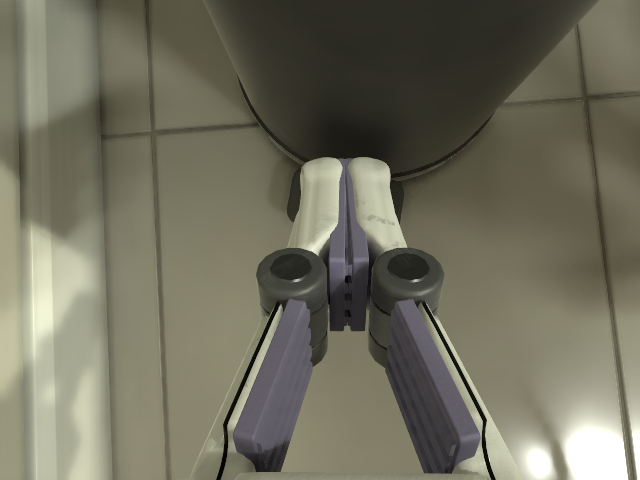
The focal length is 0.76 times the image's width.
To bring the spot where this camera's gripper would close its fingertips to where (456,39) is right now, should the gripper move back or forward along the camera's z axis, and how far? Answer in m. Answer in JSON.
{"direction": "forward", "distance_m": 0.052}

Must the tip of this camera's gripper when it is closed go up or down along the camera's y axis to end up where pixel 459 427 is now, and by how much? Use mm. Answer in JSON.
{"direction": "down", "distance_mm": 34}

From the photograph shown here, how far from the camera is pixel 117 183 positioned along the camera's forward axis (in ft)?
1.499

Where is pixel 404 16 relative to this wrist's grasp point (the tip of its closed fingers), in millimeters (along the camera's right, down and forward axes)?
(23, -73, 35)

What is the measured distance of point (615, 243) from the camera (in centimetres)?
43.9

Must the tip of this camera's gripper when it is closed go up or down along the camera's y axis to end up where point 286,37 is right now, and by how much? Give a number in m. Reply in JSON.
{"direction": "up", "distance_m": 0.082}

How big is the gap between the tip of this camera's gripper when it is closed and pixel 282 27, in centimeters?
11.0

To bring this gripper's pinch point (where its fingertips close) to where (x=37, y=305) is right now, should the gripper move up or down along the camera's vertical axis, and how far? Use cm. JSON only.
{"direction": "down", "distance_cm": 5.2}

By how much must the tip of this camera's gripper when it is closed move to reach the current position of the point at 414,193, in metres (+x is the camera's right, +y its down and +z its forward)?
(0.079, -0.037, 0.312)

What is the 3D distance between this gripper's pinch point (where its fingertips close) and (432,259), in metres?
0.038

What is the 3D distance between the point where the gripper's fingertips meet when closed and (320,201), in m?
0.017

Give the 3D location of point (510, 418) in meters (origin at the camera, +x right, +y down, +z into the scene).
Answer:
(0.167, 0.156, 0.428)

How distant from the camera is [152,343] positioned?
443mm

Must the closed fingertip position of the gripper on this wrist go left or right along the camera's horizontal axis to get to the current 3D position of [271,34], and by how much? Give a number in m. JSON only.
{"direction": "left", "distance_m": 0.029}

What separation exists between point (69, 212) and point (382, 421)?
12.48 inches

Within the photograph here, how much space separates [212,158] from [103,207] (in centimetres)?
11.1

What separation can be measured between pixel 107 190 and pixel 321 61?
0.310 m

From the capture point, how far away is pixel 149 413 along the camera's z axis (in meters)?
0.438

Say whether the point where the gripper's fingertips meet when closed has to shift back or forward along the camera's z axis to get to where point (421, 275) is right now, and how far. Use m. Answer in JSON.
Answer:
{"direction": "back", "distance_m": 0.037}

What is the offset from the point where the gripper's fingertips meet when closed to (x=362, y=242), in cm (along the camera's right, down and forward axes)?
(0.2, 0.6, -2.7)
